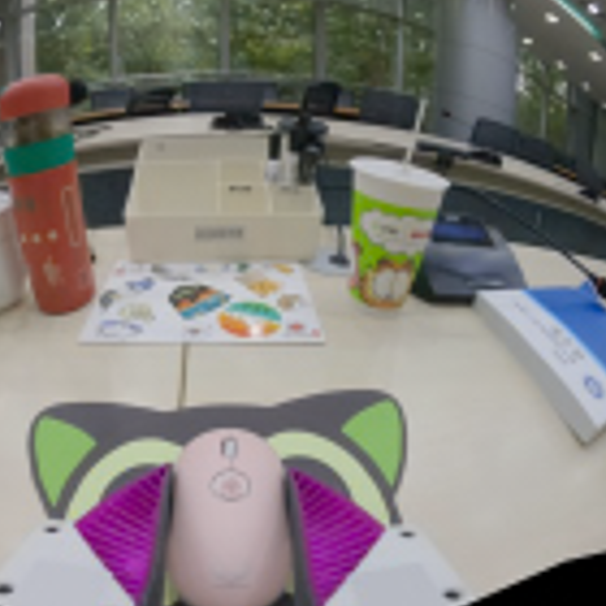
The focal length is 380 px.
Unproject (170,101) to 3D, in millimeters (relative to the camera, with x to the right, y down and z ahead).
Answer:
(-828, -1396, 2210)

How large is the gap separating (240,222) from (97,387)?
9.20 inches

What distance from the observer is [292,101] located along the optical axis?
450.5 centimetres

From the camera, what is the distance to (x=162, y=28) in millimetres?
3582

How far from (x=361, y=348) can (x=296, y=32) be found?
17.317 ft

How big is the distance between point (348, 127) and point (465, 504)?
1849mm

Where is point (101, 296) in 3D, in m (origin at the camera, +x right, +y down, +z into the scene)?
(-0.196, -0.009, 0.335)

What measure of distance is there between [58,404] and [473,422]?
1.005 feet

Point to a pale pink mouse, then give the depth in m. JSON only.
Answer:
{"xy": [231, 538], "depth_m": 0.114}

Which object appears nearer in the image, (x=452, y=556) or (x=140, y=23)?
(x=452, y=556)

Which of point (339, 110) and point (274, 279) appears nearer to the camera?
point (274, 279)

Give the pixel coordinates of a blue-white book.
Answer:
(569, 352)

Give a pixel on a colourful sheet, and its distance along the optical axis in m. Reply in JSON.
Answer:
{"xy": [201, 300], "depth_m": 0.347}

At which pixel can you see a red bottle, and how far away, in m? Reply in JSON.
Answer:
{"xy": [45, 201], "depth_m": 0.249}

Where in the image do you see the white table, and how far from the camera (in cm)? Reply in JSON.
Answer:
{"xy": [6, 430], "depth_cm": 18.8}

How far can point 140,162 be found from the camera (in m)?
0.43

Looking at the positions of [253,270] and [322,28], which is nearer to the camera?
[253,270]

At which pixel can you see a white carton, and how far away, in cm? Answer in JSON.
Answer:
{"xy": [222, 231], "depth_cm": 40.1}

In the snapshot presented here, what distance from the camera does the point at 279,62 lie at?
169.77 inches

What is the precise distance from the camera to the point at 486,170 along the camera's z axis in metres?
1.60

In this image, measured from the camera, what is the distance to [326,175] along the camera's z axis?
5.407ft

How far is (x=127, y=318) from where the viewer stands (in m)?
0.31

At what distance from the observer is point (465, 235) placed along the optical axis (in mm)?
454
